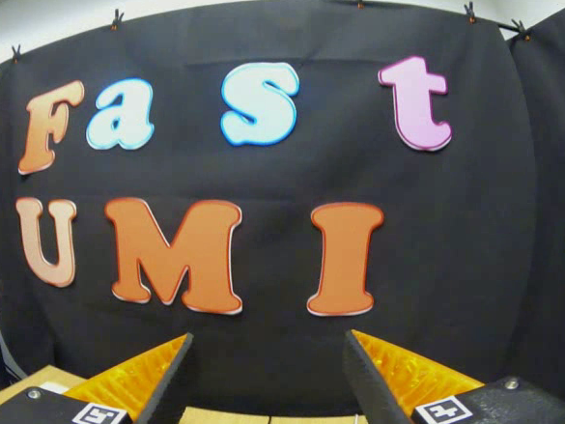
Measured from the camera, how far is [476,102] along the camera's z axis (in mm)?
555

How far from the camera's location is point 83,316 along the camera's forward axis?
0.612 metres

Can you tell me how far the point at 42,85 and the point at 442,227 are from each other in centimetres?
104.2

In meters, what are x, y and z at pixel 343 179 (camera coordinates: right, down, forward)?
(0.115, -0.070, 0.572)

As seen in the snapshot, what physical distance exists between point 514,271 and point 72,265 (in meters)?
1.057

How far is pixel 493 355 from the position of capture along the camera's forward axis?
23.55 inches

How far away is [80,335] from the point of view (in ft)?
2.032

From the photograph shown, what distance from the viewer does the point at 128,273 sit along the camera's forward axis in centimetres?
59.0

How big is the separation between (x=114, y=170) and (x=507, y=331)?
41.94 inches

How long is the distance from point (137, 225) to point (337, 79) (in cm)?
53.4

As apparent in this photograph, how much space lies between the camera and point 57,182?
1.905ft

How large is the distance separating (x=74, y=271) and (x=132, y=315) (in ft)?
0.601

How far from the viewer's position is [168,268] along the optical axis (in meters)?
0.594

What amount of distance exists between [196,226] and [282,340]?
1.071 feet

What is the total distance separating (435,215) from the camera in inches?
22.51

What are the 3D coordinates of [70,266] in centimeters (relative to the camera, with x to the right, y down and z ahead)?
(-50.0, 15.2, 59.8)

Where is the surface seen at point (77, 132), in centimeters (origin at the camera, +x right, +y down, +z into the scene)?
(-46.8, -20.4, 57.1)

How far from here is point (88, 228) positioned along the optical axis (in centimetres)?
59.3
